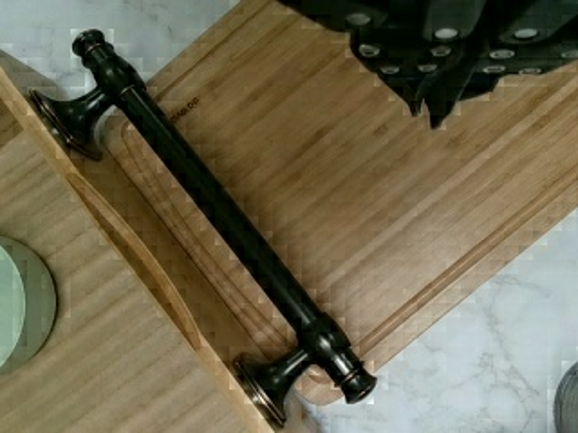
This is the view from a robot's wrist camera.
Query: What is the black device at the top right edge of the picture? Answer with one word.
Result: Gripper
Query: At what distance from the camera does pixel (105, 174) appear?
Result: 0.41 m.
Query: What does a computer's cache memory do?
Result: It keeps frequently used data close to the processor so that it can be reached quickly.
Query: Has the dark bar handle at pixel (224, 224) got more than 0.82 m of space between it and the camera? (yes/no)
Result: No.
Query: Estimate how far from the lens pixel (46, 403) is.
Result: 0.44 m.
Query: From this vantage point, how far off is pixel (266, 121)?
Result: 0.46 m.
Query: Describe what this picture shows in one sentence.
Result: A dark bar handle with round flared bases is attached to a light wooden piece, above a wooden board on a white marbled surface, with part of a black gripper at the top right.
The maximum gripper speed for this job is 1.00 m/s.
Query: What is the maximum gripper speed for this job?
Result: The maximum gripper speed is 1.00 m/s.
